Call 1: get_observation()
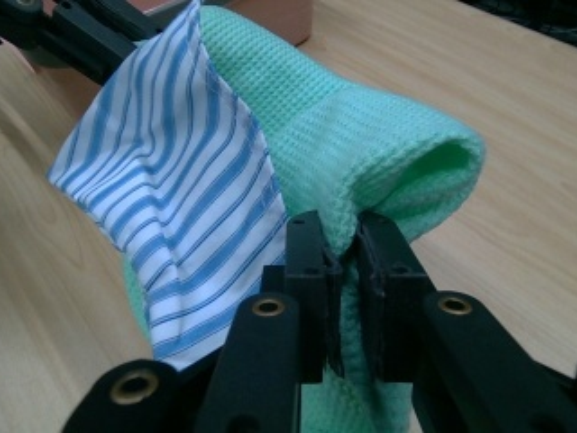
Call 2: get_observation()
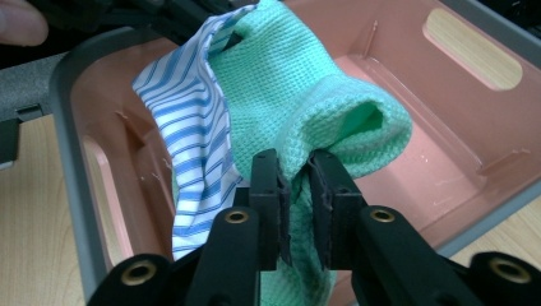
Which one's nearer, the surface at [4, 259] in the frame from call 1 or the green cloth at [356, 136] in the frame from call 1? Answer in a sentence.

Looking at the surface at [4, 259] in the frame from call 1 and the green cloth at [356, 136] in the frame from call 1, the camera sits closer to the green cloth at [356, 136] in the frame from call 1.

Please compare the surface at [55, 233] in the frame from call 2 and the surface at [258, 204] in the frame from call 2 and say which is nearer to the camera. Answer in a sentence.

Looking at the surface at [55, 233] in the frame from call 2 and the surface at [258, 204] in the frame from call 2, the camera sits closer to the surface at [258, 204] in the frame from call 2.

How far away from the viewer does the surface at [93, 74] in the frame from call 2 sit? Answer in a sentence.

The estimated depth of the surface at [93, 74] in the frame from call 2 from the camera is 17.7cm.

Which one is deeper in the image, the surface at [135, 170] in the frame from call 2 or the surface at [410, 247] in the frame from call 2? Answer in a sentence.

Of the pair the surface at [410, 247] in the frame from call 2 and the surface at [135, 170] in the frame from call 2, the one farther out is the surface at [135, 170] in the frame from call 2.

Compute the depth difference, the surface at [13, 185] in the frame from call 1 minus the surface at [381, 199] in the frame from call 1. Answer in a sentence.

Relative to the surface at [381, 199] in the frame from call 1, the surface at [13, 185] in the frame from call 1 is further back by 21.0cm.

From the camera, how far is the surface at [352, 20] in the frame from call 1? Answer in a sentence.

The picture puts the surface at [352, 20] in the frame from call 1 at a depth of 43.1cm.

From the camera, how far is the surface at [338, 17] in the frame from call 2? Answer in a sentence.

The surface at [338, 17] in the frame from call 2 is at a depth of 24.5cm.

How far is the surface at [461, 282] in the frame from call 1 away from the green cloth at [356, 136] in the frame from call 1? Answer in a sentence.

The vector from the surface at [461, 282] in the frame from call 1 to the green cloth at [356, 136] in the frame from call 1 has a length of 17.9cm.

